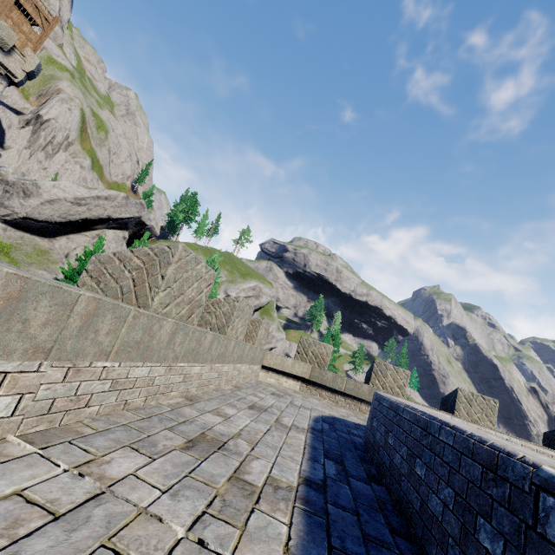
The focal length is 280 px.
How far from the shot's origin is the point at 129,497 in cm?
169

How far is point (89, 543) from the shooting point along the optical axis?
4.26 ft

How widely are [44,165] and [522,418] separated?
4937 inches

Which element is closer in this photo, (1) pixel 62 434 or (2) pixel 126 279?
(1) pixel 62 434

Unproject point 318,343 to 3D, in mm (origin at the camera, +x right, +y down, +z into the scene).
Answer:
(1677, 2701, 11297)

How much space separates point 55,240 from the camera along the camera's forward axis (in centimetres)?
3541

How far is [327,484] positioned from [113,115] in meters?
90.6

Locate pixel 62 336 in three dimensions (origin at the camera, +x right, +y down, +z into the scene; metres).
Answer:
(-1.59, 0.43, 2.04)

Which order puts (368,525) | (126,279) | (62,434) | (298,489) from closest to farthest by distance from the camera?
(62,434) → (368,525) → (298,489) → (126,279)

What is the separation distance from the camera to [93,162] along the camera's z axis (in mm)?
54812

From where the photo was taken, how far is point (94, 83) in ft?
234

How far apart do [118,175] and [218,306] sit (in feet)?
232

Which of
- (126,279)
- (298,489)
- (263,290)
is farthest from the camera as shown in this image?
(263,290)

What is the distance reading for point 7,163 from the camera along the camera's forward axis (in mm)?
44000

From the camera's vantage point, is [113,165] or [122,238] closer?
[122,238]

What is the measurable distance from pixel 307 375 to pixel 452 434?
8.73 m

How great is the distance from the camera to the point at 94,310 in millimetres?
2264

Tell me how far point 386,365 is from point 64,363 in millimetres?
10718

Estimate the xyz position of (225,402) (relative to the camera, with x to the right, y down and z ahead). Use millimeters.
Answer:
(-909, 2207, 4887)

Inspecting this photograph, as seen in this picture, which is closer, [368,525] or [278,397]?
[368,525]

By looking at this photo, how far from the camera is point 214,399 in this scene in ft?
15.7

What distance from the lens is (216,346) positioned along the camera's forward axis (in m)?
5.03

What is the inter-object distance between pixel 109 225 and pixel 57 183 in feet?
23.6
